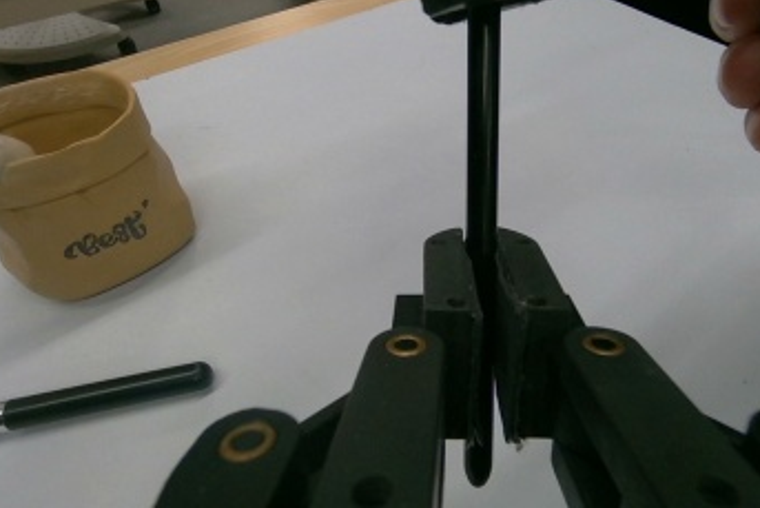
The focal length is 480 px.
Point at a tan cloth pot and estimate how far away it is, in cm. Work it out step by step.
Position in the image: (87, 214)
Endpoints: (17, 85), (116, 284)
Apparent size = √((116 − 17)² + (284 − 85)²) = 222 px
Real size ≈ 9.8 cm
Distance = focal length × real size / apparent size = 480 × 9.8 / 222 = 21.2 cm
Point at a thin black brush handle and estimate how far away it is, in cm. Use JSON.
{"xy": [56, 404], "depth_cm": 18.6}
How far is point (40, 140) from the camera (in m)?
0.228
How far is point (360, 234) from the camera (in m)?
0.258
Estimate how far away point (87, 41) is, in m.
1.511
